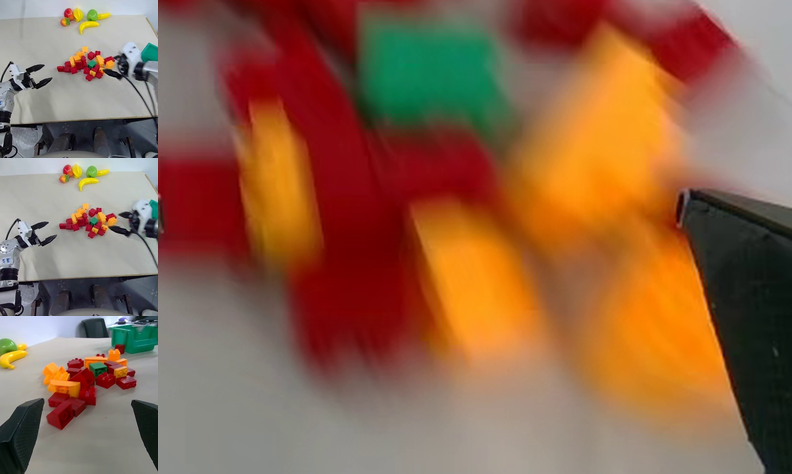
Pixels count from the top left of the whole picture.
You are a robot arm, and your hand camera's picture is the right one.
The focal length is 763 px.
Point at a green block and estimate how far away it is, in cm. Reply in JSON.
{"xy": [434, 70], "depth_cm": 20.9}
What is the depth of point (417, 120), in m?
0.20
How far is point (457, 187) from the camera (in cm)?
19.2
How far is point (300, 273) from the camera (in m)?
0.18
